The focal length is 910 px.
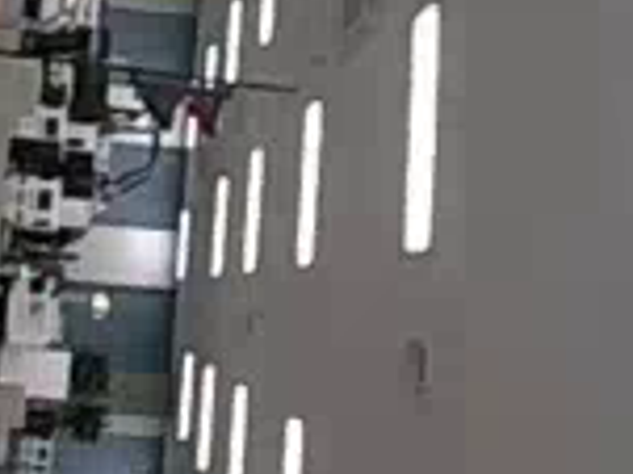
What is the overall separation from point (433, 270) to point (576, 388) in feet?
4.649

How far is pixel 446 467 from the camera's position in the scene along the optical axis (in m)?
4.219

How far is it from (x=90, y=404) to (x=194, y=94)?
26.502 feet

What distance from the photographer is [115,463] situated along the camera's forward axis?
13.850 m

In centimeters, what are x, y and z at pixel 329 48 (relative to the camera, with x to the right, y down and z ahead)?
(7.6, -145.5, 695.9)

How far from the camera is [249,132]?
9.777 metres

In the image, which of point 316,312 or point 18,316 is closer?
point 316,312

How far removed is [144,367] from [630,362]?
11654mm

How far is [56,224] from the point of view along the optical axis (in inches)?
381.30

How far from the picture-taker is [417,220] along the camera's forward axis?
4.734 metres

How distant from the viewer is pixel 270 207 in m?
8.453

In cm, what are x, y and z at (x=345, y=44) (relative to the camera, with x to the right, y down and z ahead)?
(18.8, -137.5, 644.2)

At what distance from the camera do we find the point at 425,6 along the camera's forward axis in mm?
4902

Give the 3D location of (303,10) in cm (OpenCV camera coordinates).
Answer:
(-12.9, -195.8, 776.4)

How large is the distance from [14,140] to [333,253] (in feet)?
14.166

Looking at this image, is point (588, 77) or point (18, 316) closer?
point (588, 77)

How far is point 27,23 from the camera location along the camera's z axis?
6.890m

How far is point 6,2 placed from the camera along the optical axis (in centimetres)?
701.5

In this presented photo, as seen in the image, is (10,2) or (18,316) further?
(18,316)

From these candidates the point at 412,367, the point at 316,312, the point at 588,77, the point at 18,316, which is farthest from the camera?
the point at 18,316

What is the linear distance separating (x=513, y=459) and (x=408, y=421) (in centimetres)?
115.1

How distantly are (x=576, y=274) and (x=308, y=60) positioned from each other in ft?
15.245

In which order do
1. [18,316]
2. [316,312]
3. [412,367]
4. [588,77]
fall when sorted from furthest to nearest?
[18,316] > [316,312] > [412,367] > [588,77]
